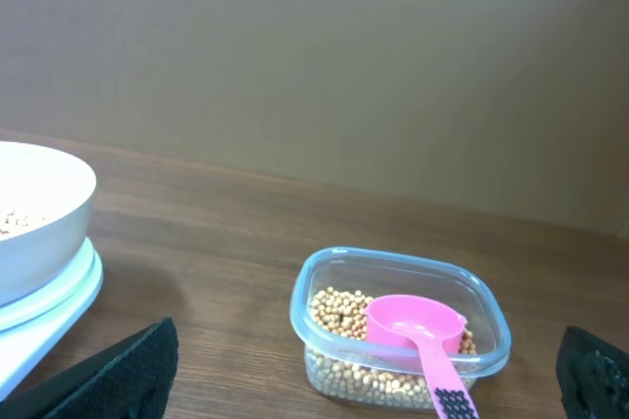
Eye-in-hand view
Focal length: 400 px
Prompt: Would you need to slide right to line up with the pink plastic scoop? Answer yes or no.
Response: Yes.

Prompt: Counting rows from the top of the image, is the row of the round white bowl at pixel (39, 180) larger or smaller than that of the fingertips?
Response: Smaller.

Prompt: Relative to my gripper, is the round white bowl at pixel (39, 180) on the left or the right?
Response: Left.

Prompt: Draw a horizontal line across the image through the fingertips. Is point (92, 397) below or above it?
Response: Below.

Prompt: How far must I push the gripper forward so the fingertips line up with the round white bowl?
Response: 23.5cm.

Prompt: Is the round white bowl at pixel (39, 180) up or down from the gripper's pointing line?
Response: Down.

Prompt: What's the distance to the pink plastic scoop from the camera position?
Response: 32.4cm.

